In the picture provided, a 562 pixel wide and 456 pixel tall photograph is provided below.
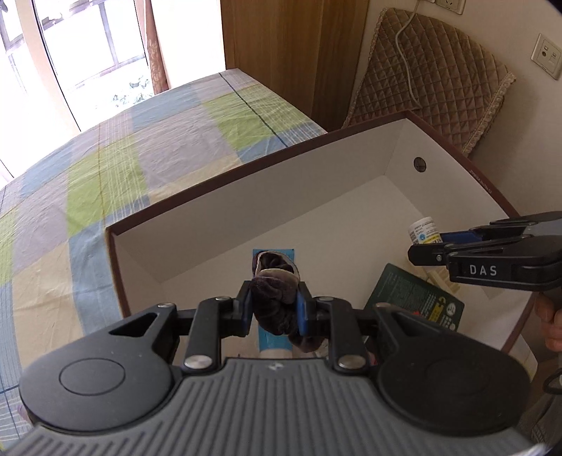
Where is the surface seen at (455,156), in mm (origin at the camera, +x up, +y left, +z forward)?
(76, -200, 235)

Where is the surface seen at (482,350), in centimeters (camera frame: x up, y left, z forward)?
(-3.7, -6.1, 5.2)

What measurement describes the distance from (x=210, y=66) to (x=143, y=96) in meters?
1.754

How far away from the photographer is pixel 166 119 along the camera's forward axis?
44.3 cm

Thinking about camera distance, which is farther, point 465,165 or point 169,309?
point 465,165

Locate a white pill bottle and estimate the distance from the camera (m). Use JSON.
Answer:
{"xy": [423, 230], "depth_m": 0.212}

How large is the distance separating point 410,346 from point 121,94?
2.728 m

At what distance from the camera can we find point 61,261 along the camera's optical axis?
27.8 centimetres

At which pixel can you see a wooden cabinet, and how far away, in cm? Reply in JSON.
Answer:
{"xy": [291, 52], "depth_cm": 61.5}

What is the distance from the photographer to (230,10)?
432 millimetres

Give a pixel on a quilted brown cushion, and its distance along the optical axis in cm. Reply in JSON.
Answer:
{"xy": [432, 81], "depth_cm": 53.4}

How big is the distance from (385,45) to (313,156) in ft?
2.098

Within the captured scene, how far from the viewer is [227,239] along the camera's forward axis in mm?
275

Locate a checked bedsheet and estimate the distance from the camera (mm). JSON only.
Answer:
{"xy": [105, 168], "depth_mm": 373}

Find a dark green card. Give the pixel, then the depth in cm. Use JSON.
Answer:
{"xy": [417, 301], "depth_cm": 22.7}

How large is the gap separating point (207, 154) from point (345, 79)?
689mm

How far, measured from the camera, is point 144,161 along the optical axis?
381 millimetres

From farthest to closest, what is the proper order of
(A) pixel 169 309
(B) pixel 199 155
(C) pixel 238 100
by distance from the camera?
(C) pixel 238 100 > (B) pixel 199 155 > (A) pixel 169 309

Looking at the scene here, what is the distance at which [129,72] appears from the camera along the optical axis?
2132mm

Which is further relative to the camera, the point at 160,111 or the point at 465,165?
the point at 160,111

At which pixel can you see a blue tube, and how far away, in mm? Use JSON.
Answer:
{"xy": [274, 342], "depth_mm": 209}

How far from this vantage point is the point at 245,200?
24.1 centimetres

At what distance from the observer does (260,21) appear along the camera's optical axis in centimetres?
49.3
